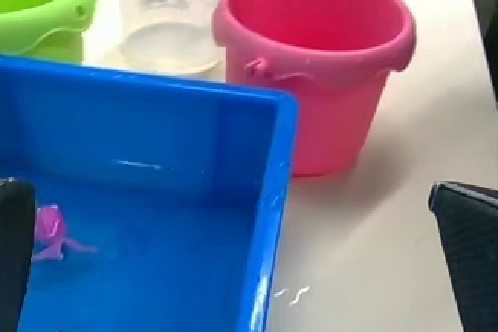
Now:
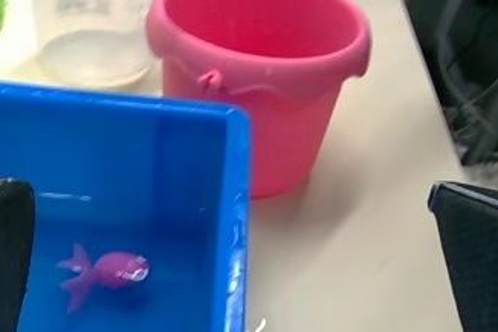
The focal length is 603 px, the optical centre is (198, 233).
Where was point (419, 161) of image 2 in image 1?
[463, 151]
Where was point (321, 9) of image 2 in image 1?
[374, 9]
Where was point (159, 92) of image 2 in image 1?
[223, 78]
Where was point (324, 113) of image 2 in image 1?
[368, 103]
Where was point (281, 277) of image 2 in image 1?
[320, 246]
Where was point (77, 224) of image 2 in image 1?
[145, 189]
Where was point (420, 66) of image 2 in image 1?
[480, 62]
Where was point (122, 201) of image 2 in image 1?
[185, 171]
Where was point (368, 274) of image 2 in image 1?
[400, 249]
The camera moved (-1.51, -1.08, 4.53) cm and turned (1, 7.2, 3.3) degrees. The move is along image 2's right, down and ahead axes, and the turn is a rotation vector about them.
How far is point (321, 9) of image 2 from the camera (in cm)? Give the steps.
In image 1: (374, 9)
Lens distortion: small
With the camera's turn undone = (374, 9) rotated by (-1, -7.2, -3.3) degrees = (281, 19)
Shift in x = 281 - 321 = -40 px
Pixels from centre = 281 - 198 = 83 px
Depth = (focal length * move right - pixels from centre * move ahead) / shift = (603 * (-1.51) - 83 * 4.53) / (-40) = (-910.53 - 375.99) / (-40) = -1286.52 / (-40) = 32.2 cm
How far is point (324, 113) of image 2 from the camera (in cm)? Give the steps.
In image 1: (368, 103)
Lens distortion: small
With the camera's turn undone = (368, 103) rotated by (-1, -7.2, -3.3) degrees = (281, 110)
Shift in x = 281 - 324 = -43 px
Pixels from centre = 281 - 198 = 83 px
Depth = (focal length * move right - pixels from centre * move ahead) / shift = (603 * (-1.51) - 83 * 4.53) / (-43) = (-910.53 - 375.99) / (-43) = -1286.52 / (-43) = 29.9 cm
